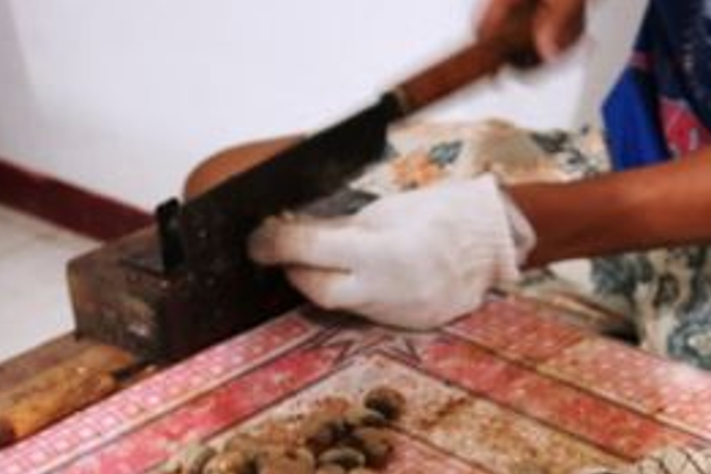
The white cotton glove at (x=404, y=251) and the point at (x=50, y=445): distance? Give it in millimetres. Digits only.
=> 249
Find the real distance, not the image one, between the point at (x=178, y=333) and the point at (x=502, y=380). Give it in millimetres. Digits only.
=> 209
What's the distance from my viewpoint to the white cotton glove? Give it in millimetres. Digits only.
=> 1161
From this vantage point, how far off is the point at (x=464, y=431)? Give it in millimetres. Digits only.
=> 1115
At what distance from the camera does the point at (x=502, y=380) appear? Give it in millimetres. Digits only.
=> 1167
